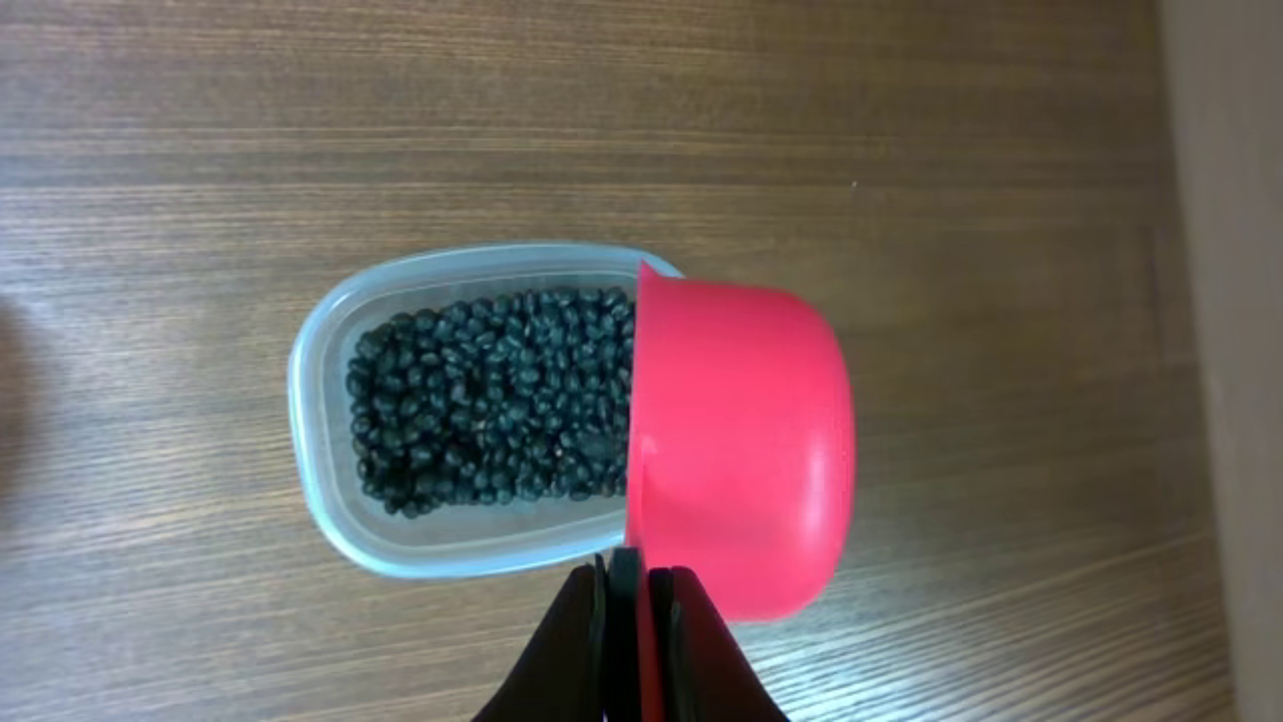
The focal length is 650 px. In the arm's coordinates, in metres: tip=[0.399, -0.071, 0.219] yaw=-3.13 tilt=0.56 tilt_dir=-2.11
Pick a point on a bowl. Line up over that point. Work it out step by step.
Bowl: at (470, 540)
Going straight down, the gripper lands at: (633, 598)
Offset right in the image: about -0.011 m
Offset up in the image: about -0.030 m (measured in the arm's xy plane; from this camera angle, the point appears above the landing spot)
Image right, in the arm's axes = (cos(yaw), sin(yaw)) = (cos(-3.13), sin(-3.13)) = (-1.000, -0.012)
Image up, in the arm's axes = (-sin(yaw), cos(yaw)) = (0.012, -1.000)
Move = offset right * image right + offset up * image up = -0.011 * (-1.000, -0.012) + (-0.030) * (0.012, -1.000) = (0.011, 0.030) m
Goal = tip + move = (0.399, -0.071) + (0.011, 0.030) = (0.410, -0.041) m
Distance to move = sqrt(0.011^2 + 0.030^2) = 0.032 m
Lined up to begin with (within 0.02 m)? 0.032 >= 0.02, so no
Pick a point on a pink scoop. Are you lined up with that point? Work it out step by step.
Pink scoop: at (742, 442)
Going straight down, the gripper lands at: (633, 598)
Offset right in the image: about 0.032 m
Offset up in the image: about 0.020 m
Image right, in the arm's axes = (cos(yaw), sin(yaw)) = (cos(-3.13), sin(-3.13)) = (-1.000, -0.012)
Image up, in the arm's axes = (-sin(yaw), cos(yaw)) = (0.012, -1.000)
Move = offset right * image right + offset up * image up = 0.032 * (-1.000, -0.012) + 0.020 * (0.012, -1.000) = (-0.032, -0.020) m
Goal = tip + move = (0.399, -0.071) + (-0.032, -0.020) = (0.367, -0.091) m
Distance to move = sqrt((-0.032)^2 + (-0.020)^2) = 0.038 m
Lined up (within 0.02 m)? 0.038 >= 0.02, so no
